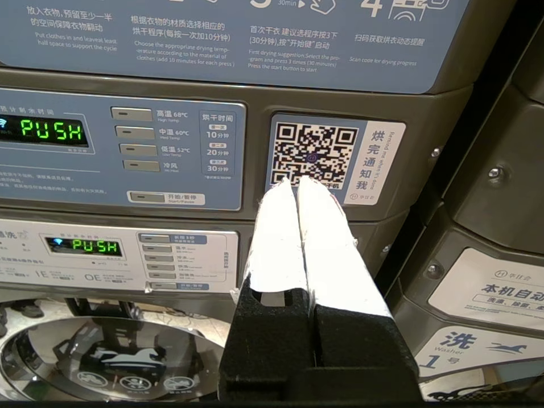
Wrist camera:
Operator: please estimate depth for pixel (x=114, y=367)
I need it in inches. Number only.
Robot: 23.6
Operator: Of pixel (x=424, y=207) and pixel (x=528, y=147), which has the smaller depth?
Robot: pixel (x=528, y=147)
Operator: Which lies at the greater depth: pixel (x=452, y=107) or pixel (x=145, y=94)?
Robot: pixel (x=452, y=107)
